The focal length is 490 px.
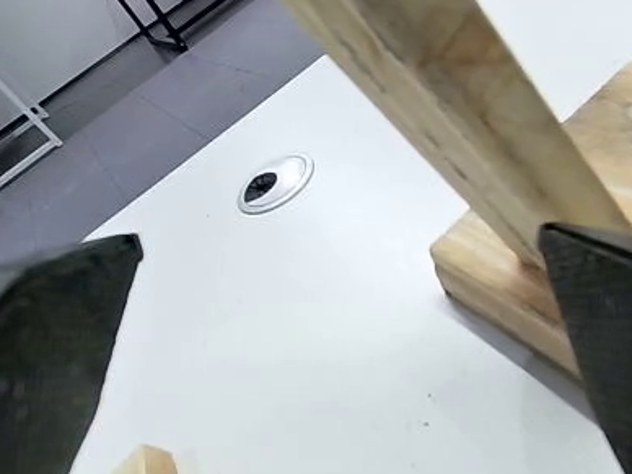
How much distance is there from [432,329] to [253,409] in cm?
8.6

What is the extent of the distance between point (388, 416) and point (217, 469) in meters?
0.075

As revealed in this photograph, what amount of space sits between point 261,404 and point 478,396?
0.303ft

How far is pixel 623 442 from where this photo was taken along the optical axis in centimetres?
7.6

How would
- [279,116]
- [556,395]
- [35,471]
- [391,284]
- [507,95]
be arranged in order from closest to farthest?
1. [35,471]
2. [507,95]
3. [556,395]
4. [391,284]
5. [279,116]

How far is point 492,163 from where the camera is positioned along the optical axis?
117 millimetres

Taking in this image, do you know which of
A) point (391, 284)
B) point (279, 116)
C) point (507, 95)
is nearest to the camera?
point (507, 95)

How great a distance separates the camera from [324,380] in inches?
8.41

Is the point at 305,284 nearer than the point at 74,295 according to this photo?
No

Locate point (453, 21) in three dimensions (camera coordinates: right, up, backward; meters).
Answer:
(0.027, 0.043, -0.098)

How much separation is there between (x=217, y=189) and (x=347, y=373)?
0.708 feet

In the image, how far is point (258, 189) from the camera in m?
0.355

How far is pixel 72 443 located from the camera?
7.3 centimetres

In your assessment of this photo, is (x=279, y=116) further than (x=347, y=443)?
Yes

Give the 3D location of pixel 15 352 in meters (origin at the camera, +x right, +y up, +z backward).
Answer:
(-0.037, -0.014, -0.060)

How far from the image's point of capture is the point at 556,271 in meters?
0.092

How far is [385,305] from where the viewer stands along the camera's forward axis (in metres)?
0.229

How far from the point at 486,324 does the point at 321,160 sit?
0.604 ft

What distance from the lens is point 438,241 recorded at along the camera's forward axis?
0.677 ft

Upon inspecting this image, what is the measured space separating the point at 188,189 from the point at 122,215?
0.228 feet

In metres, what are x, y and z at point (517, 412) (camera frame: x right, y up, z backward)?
(0.068, -0.059, -0.170)

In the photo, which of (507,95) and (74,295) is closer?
(74,295)

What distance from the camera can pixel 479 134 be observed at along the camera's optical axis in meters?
0.111
